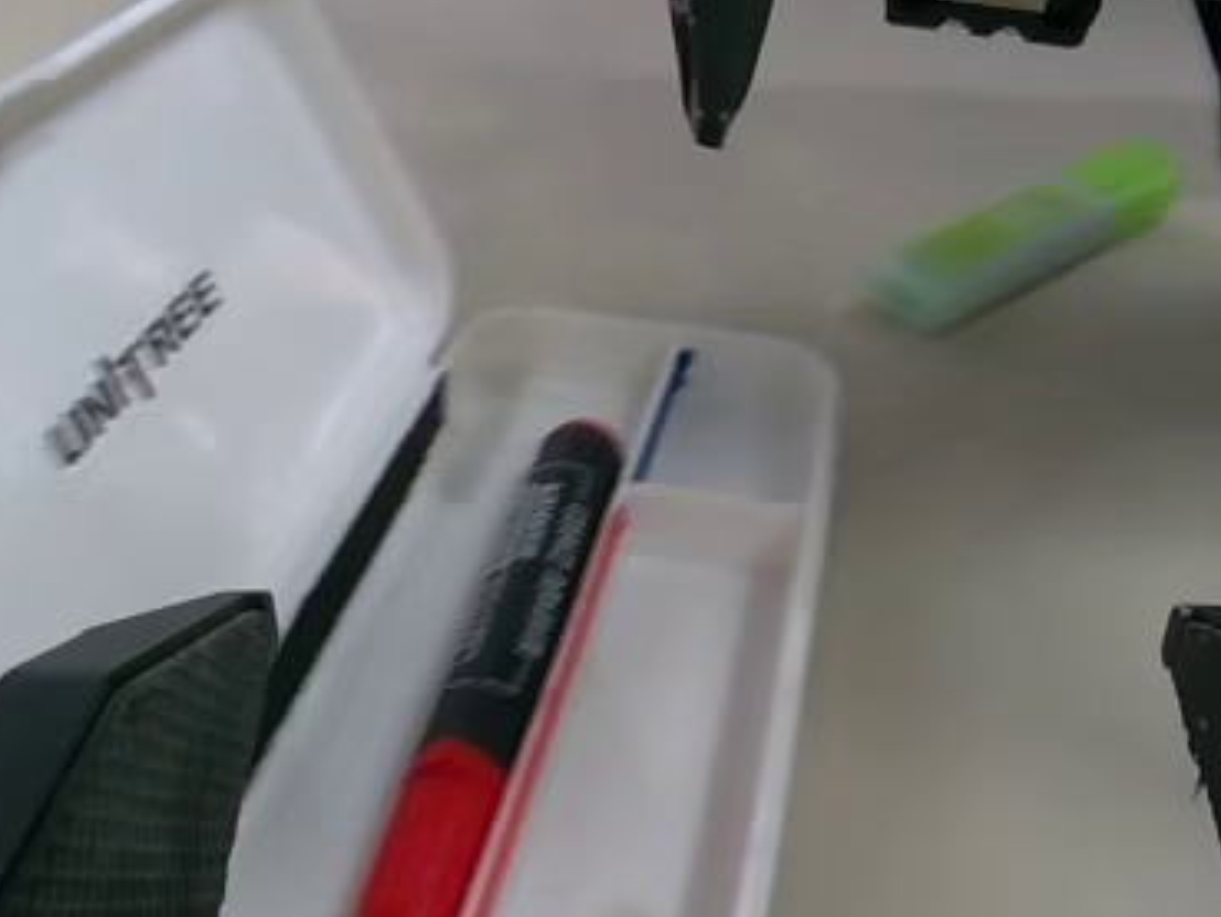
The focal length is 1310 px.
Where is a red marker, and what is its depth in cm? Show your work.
Pixel: (491, 690)
Edge pixels: (443, 681), (535, 717)
Apparent span = √((535 − 443)² + (717 − 681)²) = 99 px
Physical span ≈ 1.8 cm
Depth = focal length × physical span ÷ apparent span = 1310 × 1.8 ÷ 99 = 23.8 cm
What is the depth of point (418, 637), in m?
0.253
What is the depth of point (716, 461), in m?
0.287
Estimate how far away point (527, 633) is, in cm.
24.2
